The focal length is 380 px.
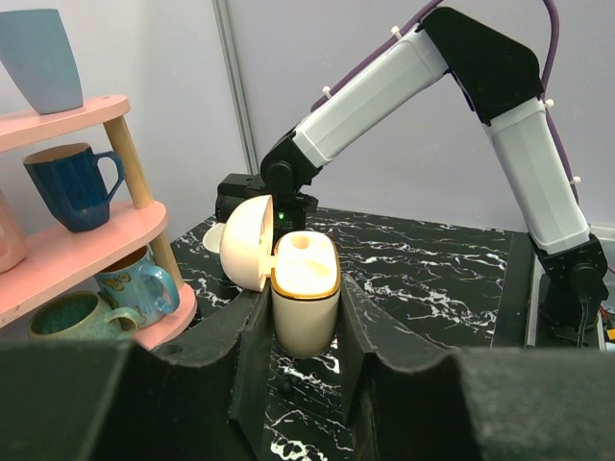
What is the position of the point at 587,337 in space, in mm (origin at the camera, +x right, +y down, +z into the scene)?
(372, 138, 494)

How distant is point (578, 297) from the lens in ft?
1.55

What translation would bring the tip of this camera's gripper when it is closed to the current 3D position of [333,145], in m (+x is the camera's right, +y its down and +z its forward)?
(0.031, -0.123, 0.289)

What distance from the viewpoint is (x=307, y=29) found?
82.4cm

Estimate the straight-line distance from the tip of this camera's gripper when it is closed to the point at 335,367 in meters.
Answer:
0.41

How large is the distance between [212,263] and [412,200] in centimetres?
48.4

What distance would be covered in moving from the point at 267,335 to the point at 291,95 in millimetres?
893

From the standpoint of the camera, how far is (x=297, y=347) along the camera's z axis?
0.12 metres

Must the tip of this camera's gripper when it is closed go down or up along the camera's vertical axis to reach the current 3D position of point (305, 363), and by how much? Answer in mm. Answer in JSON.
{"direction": "down", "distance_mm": 164}

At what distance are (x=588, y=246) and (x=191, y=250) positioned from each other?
0.72m

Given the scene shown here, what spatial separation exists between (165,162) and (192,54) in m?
0.26

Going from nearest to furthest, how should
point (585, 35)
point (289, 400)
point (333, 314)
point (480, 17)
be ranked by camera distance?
point (333, 314)
point (289, 400)
point (585, 35)
point (480, 17)

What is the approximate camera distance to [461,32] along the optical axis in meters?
0.34

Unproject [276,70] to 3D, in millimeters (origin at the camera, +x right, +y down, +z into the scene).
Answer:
(-79, -399, 909)

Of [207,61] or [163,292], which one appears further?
[207,61]

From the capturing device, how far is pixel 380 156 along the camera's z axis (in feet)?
2.90

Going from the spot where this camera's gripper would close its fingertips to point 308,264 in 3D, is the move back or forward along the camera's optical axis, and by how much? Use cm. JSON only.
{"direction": "back", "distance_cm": 2.3}

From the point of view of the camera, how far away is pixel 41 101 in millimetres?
439

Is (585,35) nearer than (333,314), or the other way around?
(333,314)

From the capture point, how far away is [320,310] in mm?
119

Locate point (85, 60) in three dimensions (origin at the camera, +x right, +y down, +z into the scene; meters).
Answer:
(-0.393, -0.306, 0.650)

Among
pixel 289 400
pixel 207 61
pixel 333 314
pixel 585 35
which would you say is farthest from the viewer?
pixel 207 61

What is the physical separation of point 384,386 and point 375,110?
0.40 m

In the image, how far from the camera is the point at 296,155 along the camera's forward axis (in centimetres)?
44.3

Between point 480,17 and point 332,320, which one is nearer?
point 332,320

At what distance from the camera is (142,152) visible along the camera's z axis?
0.79 metres

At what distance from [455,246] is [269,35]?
637 mm
